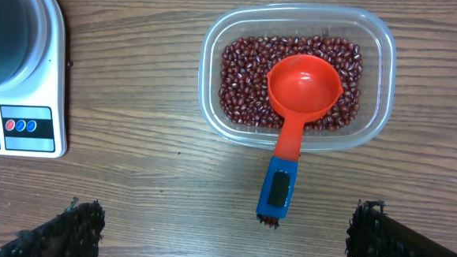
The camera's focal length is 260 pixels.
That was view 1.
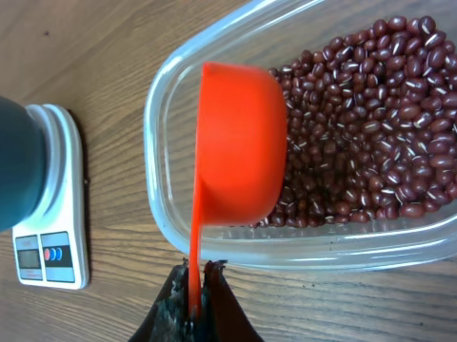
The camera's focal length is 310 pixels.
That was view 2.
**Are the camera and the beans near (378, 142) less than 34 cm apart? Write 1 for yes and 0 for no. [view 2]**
1

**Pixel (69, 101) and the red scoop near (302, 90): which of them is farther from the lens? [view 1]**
Pixel (69, 101)

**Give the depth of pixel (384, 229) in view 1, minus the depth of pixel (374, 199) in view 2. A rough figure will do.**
-7 cm

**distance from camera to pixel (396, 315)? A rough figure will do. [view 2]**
17 cm

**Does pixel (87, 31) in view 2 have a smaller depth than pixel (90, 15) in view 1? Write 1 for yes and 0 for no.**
0

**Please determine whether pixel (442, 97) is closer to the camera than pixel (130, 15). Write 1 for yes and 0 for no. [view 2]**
1

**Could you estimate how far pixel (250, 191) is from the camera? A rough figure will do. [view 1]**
29 cm

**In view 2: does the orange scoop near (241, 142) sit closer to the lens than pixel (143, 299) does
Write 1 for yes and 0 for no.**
1

